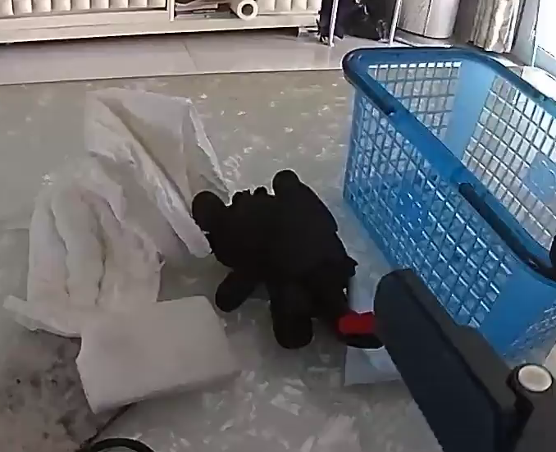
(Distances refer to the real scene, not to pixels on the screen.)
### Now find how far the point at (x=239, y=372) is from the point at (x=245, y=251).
8.4 centimetres.

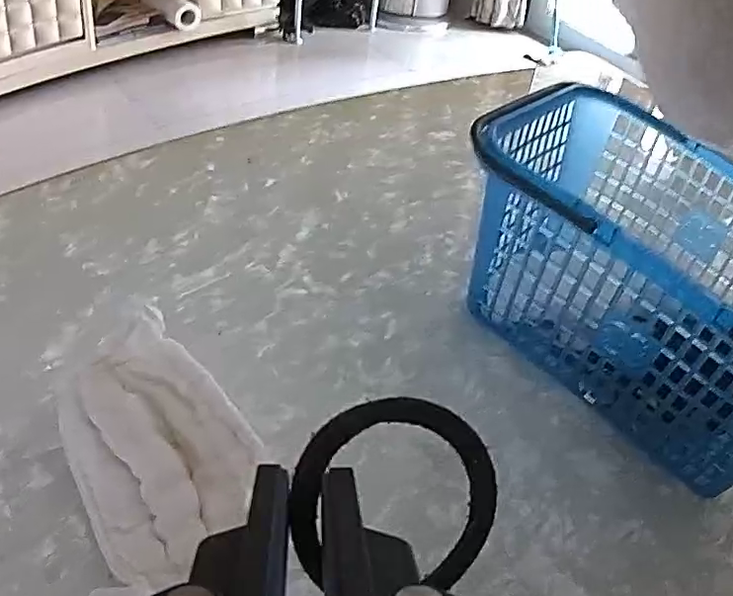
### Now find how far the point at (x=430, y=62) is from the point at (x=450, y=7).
49.2 centimetres.

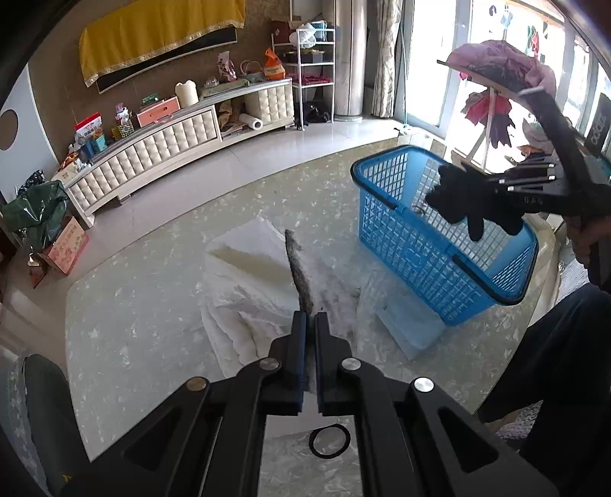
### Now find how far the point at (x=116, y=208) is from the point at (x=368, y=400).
174.9 centimetres.

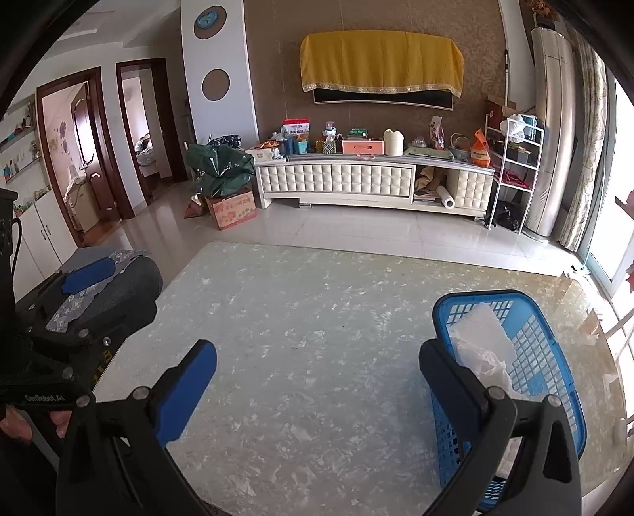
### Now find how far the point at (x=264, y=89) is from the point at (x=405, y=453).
207.2 centimetres.

